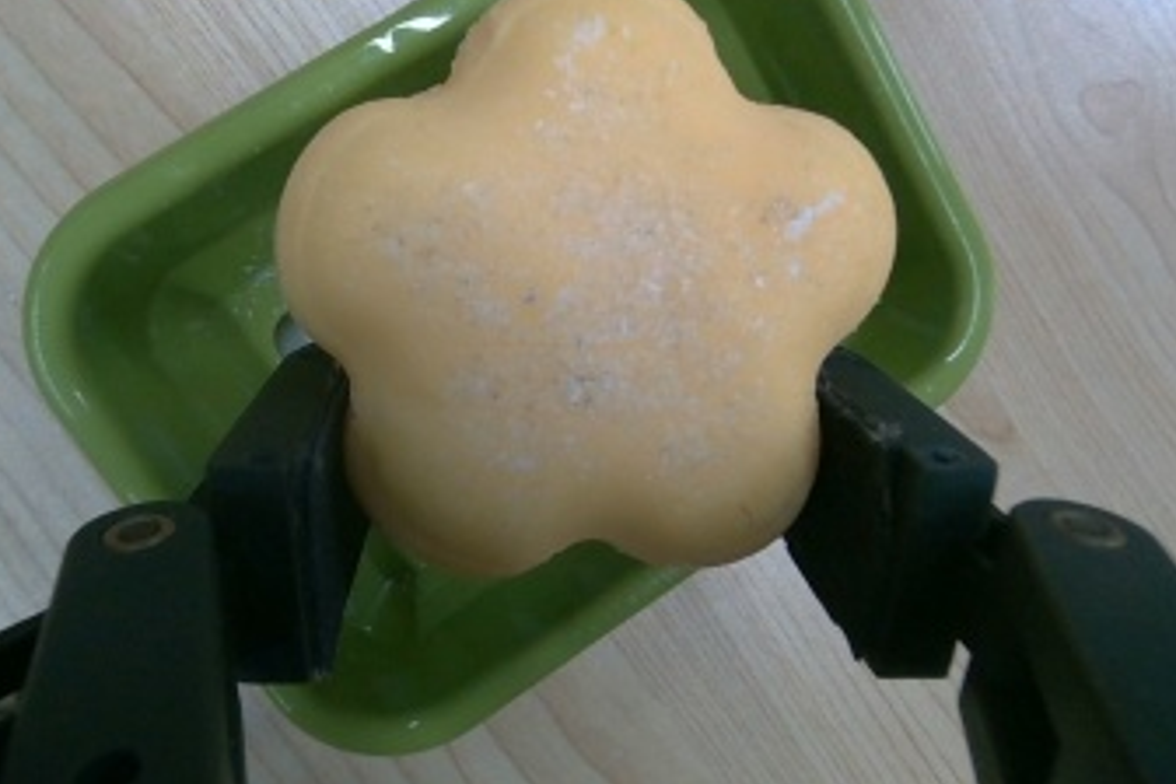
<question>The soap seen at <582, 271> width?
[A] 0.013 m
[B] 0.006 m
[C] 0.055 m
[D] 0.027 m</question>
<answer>[C] 0.055 m</answer>
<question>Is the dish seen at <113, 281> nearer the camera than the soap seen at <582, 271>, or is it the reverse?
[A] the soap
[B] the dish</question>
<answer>[A] the soap</answer>
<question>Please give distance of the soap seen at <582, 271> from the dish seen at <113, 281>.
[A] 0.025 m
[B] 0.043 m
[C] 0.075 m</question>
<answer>[C] 0.075 m</answer>
